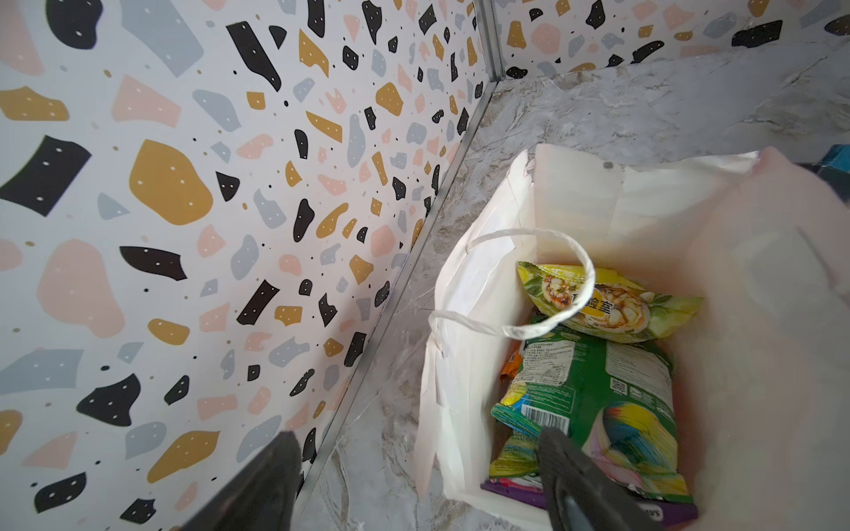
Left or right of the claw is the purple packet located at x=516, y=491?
Right.

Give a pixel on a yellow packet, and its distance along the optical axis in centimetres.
x=611, y=303, 25 cm

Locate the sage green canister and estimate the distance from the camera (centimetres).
There isn't a sage green canister in this view.

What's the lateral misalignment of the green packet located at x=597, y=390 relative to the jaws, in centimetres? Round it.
Right 14 cm.

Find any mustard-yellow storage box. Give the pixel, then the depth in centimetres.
I can't find the mustard-yellow storage box in this picture.

